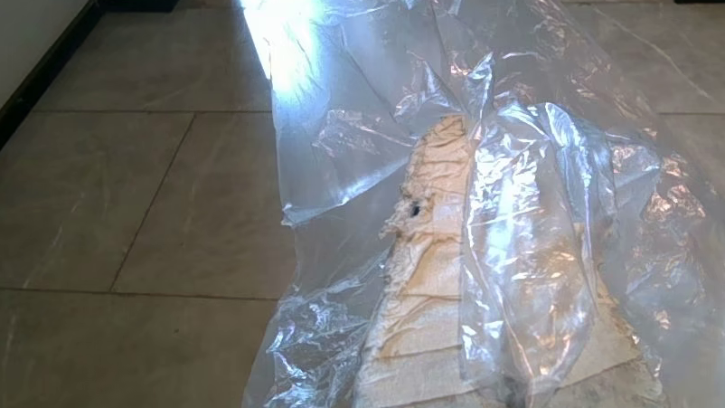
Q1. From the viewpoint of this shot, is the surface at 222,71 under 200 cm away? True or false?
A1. True.

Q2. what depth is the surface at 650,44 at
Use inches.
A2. 45.5

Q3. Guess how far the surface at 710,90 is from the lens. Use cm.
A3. 104.7

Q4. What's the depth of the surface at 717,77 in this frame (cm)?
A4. 106.5

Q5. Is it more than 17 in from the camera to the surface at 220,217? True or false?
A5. True.

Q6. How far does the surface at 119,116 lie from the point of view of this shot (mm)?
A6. 1244

